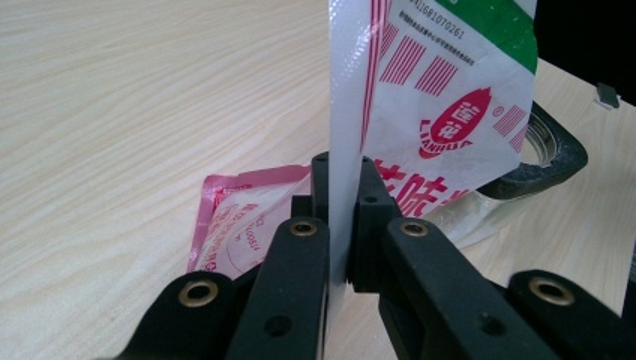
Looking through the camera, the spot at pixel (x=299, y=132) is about 27 cm away.
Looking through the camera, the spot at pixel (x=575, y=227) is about 26 cm away.
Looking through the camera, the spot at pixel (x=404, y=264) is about 6 cm away.
